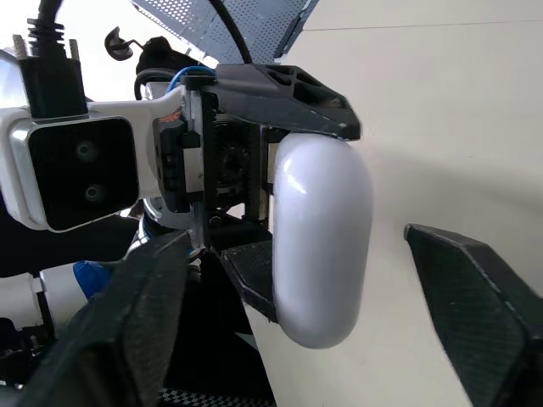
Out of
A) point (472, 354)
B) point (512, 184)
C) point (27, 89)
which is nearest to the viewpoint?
point (472, 354)

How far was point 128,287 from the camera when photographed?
67 millimetres

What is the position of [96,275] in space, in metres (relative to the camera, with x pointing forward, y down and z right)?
(0.326, 0.070, -0.176)

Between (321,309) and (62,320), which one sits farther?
(62,320)

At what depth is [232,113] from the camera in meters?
0.110

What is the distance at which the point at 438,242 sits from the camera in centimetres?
8.2

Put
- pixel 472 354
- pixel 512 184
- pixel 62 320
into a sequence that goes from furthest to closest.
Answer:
pixel 62 320 > pixel 512 184 > pixel 472 354

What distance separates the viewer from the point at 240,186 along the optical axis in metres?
0.157

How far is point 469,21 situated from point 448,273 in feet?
1.107

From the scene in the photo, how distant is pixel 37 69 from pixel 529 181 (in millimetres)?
272

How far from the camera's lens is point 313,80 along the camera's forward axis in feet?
0.347

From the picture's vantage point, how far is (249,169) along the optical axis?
0.510 ft

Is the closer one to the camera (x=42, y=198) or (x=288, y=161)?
(x=288, y=161)

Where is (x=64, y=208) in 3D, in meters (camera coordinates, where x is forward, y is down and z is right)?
(0.131, 0.001, -0.084)

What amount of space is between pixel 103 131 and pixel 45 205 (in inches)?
1.43

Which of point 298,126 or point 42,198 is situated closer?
point 298,126

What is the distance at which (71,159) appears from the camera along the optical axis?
0.129 metres

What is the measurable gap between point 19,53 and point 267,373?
31.7cm

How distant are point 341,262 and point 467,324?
3.0cm

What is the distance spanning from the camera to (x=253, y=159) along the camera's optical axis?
154 millimetres

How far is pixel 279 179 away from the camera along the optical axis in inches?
3.21

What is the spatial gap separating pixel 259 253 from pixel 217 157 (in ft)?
0.152

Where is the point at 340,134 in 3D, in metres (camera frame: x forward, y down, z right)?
(0.077, -0.016, 0.016)
